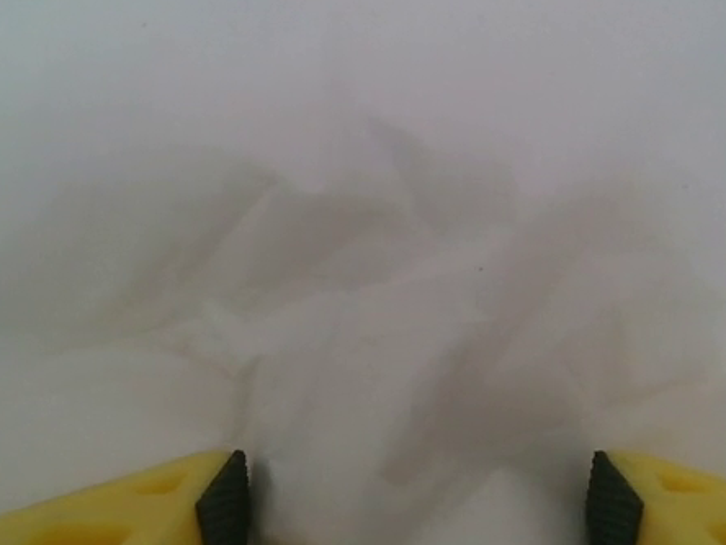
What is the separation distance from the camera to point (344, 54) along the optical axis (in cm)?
9.4

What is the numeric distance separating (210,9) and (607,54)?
0.060 metres

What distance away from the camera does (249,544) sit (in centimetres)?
8.8

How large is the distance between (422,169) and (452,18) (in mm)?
25

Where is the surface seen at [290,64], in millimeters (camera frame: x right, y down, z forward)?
(-11, -31, 95)

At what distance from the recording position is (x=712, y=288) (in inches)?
3.16

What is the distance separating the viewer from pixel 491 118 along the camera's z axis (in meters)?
0.089

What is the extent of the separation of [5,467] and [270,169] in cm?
5.1

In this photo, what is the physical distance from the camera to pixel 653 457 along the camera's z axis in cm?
8.4

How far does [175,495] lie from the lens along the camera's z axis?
78 mm

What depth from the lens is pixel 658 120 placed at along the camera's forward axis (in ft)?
0.281

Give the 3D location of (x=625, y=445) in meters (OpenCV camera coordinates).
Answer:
(0.035, 0.023, 0.083)

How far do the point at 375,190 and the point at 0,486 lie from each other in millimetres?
61

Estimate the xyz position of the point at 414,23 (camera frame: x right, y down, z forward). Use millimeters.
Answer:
(8, -37, 94)

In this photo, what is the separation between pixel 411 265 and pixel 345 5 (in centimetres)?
4.2

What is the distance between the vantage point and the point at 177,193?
92 mm

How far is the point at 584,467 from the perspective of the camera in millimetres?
84

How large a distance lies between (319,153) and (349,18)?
2.2cm
